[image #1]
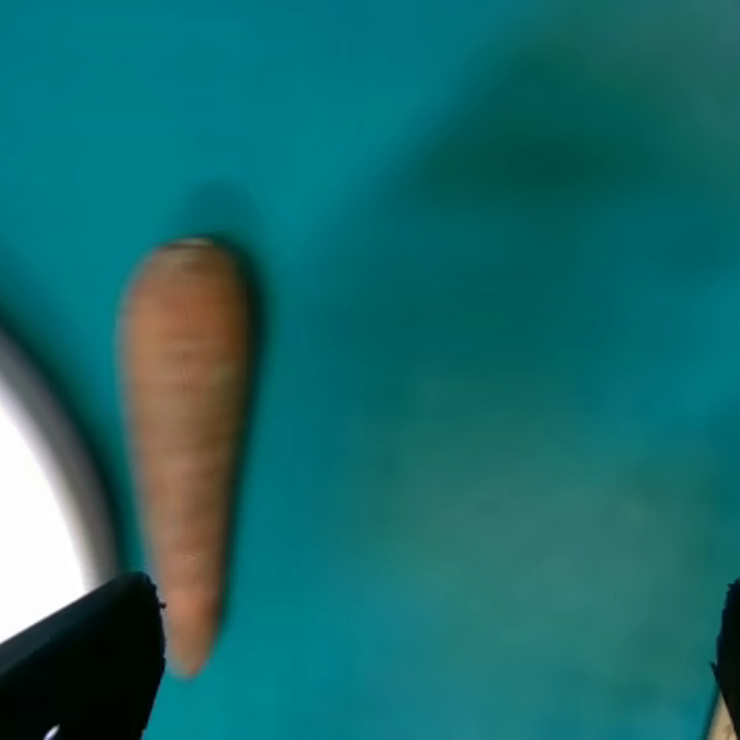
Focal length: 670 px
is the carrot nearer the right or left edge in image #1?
left
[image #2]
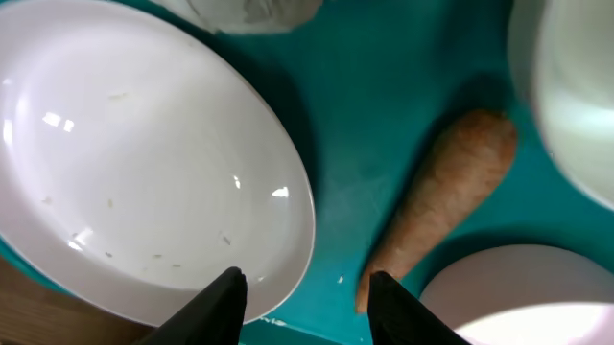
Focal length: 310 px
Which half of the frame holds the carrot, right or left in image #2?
right
